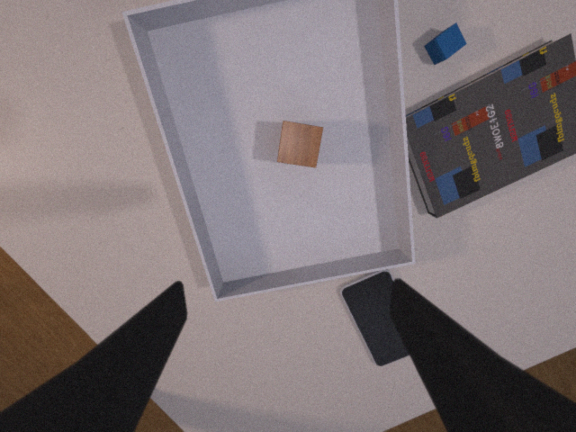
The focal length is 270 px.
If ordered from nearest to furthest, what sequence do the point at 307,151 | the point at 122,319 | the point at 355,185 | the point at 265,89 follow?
the point at 307,151 < the point at 265,89 < the point at 355,185 < the point at 122,319

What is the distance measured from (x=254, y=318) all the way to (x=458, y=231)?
310 millimetres

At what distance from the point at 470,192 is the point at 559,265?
0.665ft

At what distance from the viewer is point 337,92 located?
31.0cm

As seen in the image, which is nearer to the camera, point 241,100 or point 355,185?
point 241,100

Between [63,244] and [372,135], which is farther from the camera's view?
[63,244]

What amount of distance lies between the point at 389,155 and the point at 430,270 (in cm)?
17.8

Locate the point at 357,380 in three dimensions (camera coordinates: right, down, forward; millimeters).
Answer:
(112, 265, 438)

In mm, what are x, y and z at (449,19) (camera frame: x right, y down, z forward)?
(176, -214, 295)

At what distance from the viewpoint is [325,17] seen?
28.9 centimetres

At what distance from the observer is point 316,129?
0.281 m

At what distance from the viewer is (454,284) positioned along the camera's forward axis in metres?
0.392

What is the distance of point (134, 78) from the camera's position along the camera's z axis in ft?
0.994

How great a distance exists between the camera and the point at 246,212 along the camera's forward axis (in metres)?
0.348

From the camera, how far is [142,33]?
0.275m

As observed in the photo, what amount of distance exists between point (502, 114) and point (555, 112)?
2.39 inches

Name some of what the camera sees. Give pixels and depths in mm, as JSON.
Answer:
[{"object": "tray", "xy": [234, 130], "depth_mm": 319}, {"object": "book", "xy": [495, 129], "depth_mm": 309}, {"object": "phone", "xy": [374, 315], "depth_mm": 393}, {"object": "block", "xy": [445, 44], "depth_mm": 281}, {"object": "cube", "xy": [300, 144], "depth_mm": 285}]

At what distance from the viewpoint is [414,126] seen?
305 millimetres
